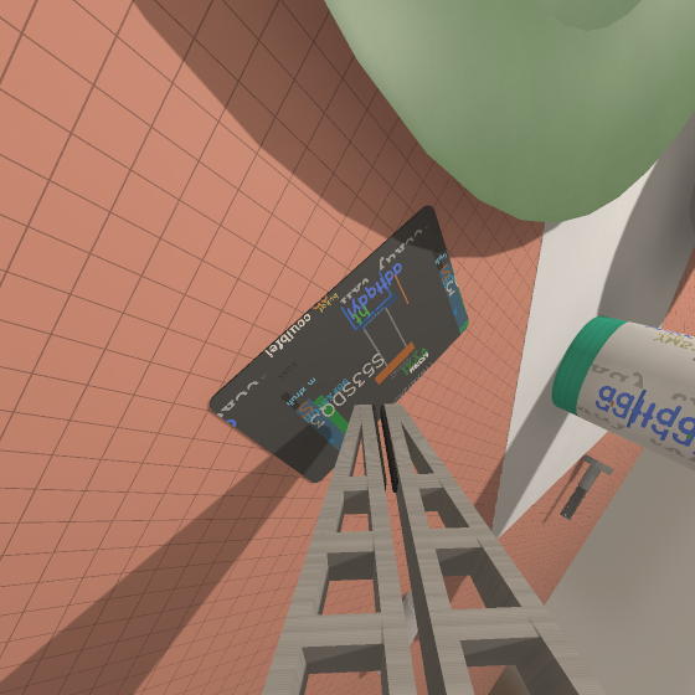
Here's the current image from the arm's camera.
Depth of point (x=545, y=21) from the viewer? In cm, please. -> About 8.6 centimeters.
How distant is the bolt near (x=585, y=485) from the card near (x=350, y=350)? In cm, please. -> It comes to 34.1 centimeters.
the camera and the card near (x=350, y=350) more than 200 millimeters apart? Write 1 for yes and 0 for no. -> 0
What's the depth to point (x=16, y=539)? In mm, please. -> Around 65 millimeters.
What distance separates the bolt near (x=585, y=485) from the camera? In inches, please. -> Roughly 12.0 inches.
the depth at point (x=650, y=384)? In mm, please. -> Roughly 159 millimeters.
